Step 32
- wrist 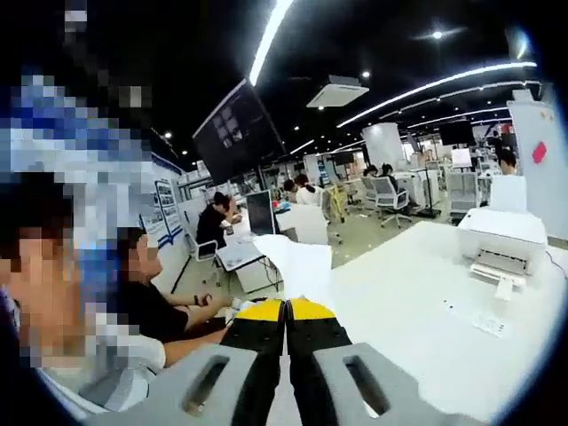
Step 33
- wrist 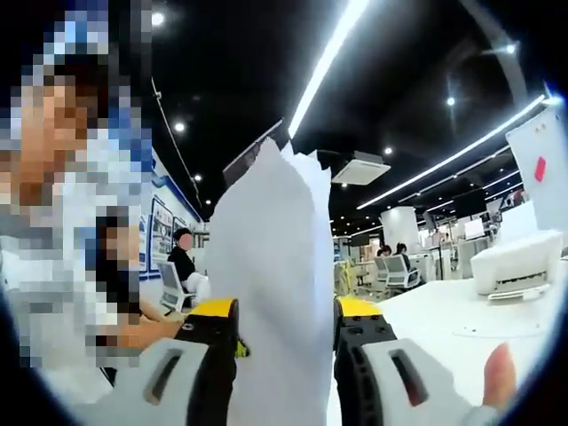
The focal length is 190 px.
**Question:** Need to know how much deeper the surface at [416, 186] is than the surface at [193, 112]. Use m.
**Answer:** 2.31

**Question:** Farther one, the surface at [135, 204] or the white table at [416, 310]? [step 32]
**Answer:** surface at [135, 204]

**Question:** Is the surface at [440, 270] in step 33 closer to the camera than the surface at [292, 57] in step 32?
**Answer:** No.

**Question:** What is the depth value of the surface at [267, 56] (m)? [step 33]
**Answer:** 1.41

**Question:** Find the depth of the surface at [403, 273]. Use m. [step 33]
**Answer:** 2.45

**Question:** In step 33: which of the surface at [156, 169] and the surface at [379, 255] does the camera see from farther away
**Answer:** surface at [379, 255]

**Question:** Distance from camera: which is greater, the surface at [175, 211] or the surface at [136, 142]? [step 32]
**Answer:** surface at [175, 211]

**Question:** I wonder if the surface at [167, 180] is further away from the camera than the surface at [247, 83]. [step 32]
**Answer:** Yes.

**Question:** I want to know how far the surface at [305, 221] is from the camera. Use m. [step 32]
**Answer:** 2.23

